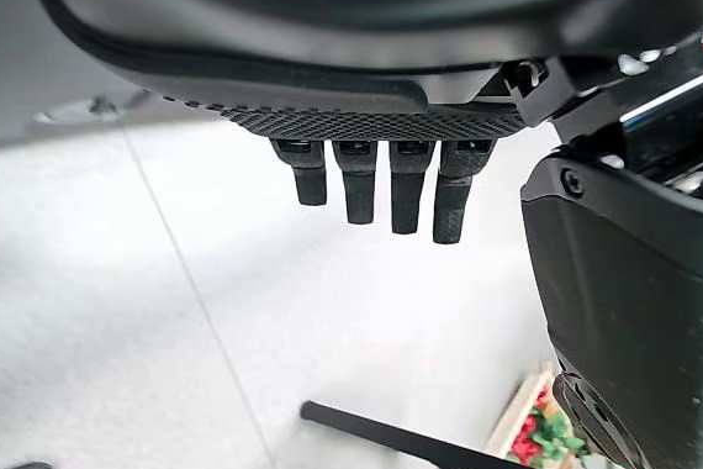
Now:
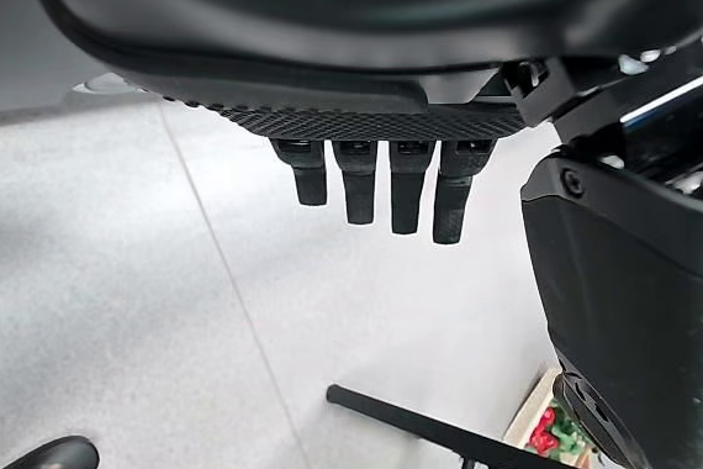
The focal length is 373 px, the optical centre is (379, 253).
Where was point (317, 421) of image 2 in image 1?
[291, 439]
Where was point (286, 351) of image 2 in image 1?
[257, 369]
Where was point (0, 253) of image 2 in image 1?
out of view
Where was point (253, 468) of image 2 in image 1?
out of view
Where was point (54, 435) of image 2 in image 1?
[14, 461]
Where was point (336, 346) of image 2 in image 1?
[309, 362]
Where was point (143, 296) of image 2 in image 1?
[107, 319]
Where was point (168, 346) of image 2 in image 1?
[133, 368]
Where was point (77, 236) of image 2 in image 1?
[38, 261]
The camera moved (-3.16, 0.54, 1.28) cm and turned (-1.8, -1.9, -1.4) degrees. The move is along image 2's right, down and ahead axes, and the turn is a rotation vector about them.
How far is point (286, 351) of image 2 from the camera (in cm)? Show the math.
In image 1: (257, 369)
Lens distortion: small
Corrected for the turn = (257, 369) rotated by (1.8, 1.9, 1.4) degrees = (269, 352)
Shift in x = 269 - 286 = -17 px
Pixels from centre = 269 - 379 = -110 px
Depth = (focal length * move right - pixels from centre * move ahead) / shift = (373 * (-3.16) - (-110) * 1.28) / (-17) = (-1178.68 - (-140.8)) / (-17) = -1037.88 / (-17) = 61.1 cm
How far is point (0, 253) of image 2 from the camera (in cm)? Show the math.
In image 1: out of view, so can't triangulate
Depth by eye: about 38.1 cm
